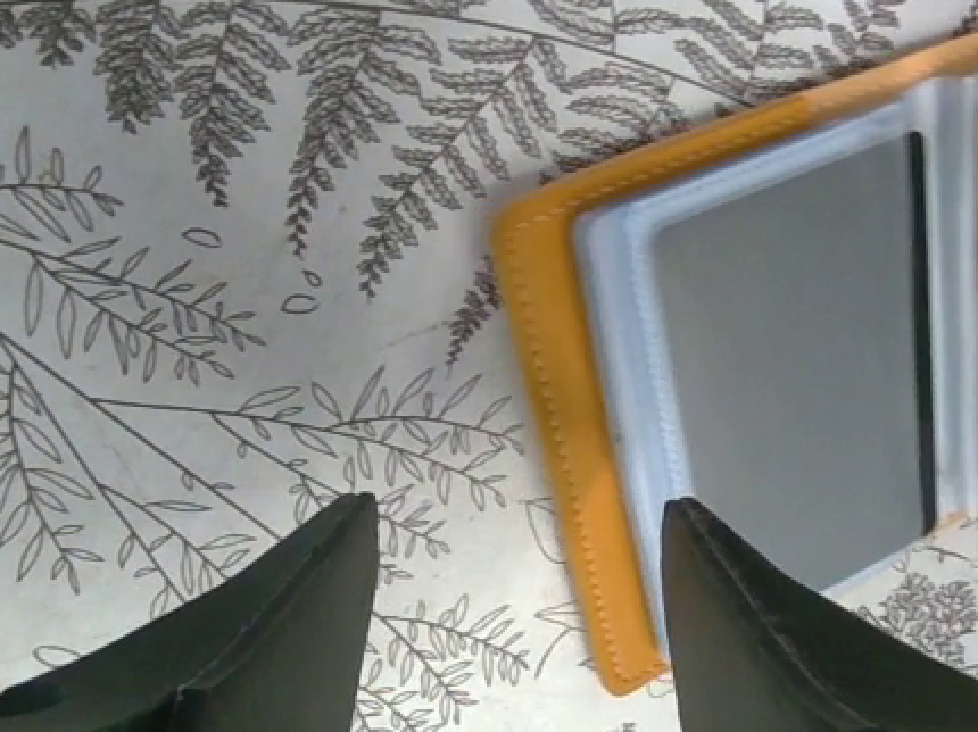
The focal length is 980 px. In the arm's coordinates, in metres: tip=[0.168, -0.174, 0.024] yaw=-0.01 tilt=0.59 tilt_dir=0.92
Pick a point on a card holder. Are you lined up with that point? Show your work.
Card holder: at (694, 260)
Spot straight below the gripper: (478, 460)
Error right in the image: about 0.034 m
Error up in the image: about 0.034 m
Image right, in the arm's axes = (cos(yaw), sin(yaw)) = (cos(-0.01), sin(-0.01)) = (1.000, -0.010)
Image up, in the arm's axes = (-sin(yaw), cos(yaw)) = (0.010, 1.000)
Move = error right * image right + error up * image up = 0.034 * (1.000, -0.010) + 0.034 * (0.010, 1.000) = (0.034, 0.034) m
New position = tip + move = (0.168, -0.174) + (0.034, 0.034) = (0.202, -0.140) m
Length of the move = sqrt(0.034^2 + 0.034^2) = 0.048 m
Lined up (within 0.02 m)? 0.048 >= 0.02, so no
